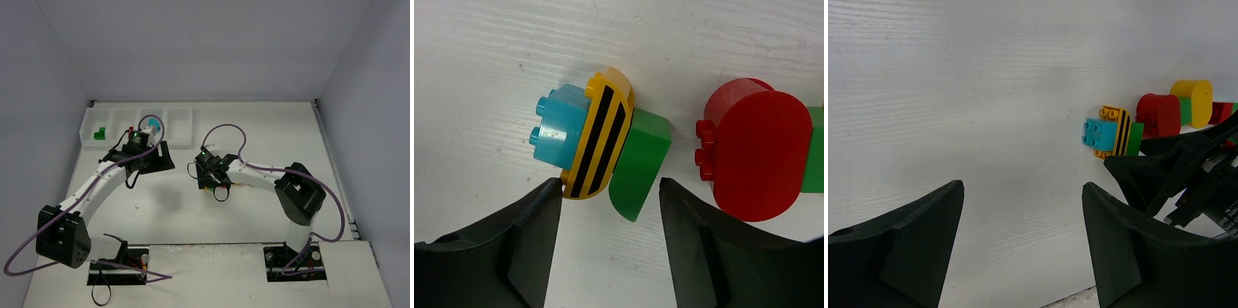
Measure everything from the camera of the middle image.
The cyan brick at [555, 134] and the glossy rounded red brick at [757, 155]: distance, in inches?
3.5
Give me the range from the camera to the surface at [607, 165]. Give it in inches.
5.3
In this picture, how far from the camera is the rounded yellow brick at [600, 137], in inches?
5.1
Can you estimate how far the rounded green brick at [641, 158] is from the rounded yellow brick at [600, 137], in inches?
0.8
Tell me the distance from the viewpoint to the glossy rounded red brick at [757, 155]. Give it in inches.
5.0
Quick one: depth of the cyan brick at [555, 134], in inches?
5.2
